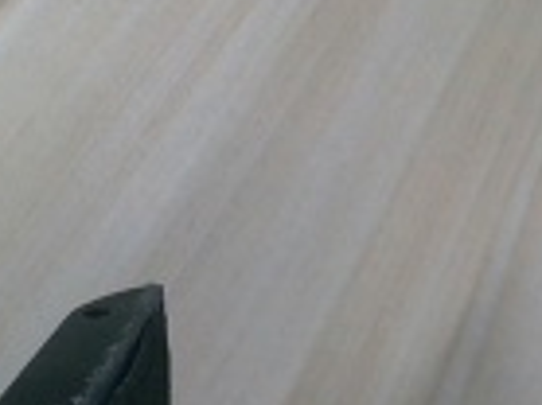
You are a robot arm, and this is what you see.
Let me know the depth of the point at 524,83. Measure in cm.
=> Approx. 16.4 cm
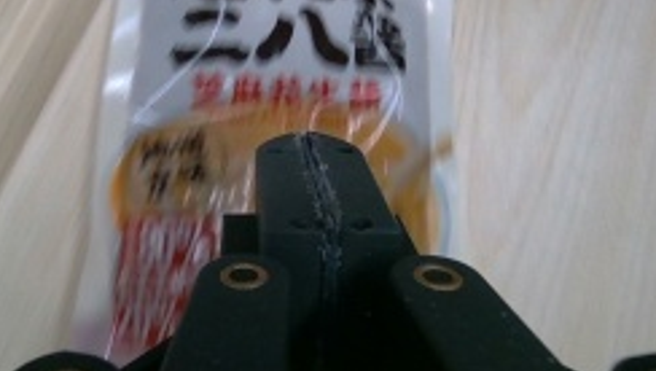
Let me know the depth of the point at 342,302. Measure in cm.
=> Approx. 7.6 cm
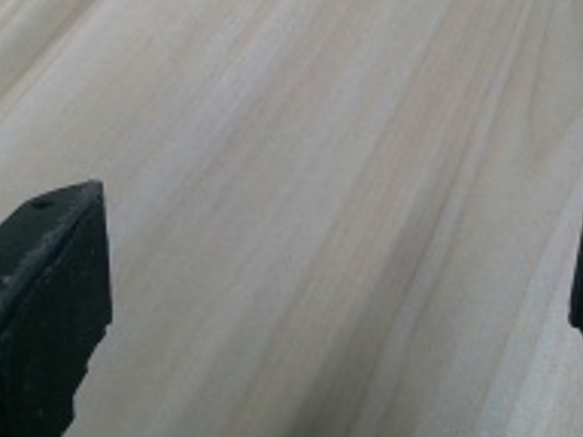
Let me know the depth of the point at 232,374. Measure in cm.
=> Approx. 13.9 cm
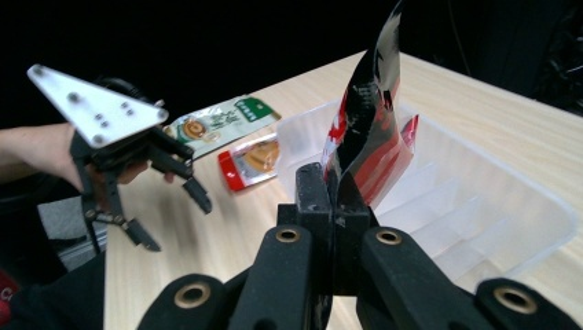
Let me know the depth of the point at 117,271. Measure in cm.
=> Approx. 32.8 cm
